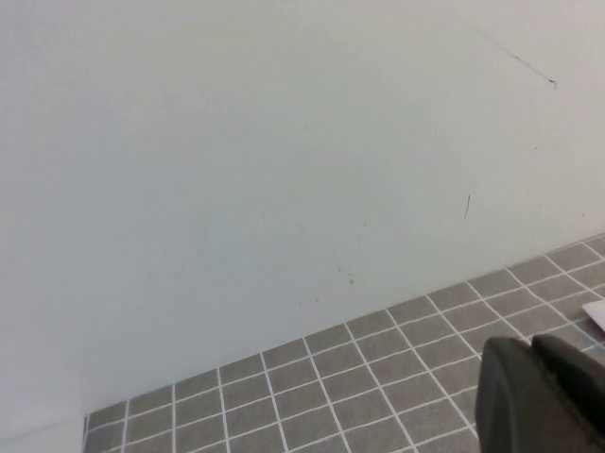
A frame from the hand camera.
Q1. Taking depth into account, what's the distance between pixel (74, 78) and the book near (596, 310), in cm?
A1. approx. 51.6cm

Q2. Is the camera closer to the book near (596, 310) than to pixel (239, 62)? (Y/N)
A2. N

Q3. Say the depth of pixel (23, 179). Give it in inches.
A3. approx. 18.8in

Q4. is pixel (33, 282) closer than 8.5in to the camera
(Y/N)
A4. N

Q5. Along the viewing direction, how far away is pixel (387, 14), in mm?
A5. approx. 503mm

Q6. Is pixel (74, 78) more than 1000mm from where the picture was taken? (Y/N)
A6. N

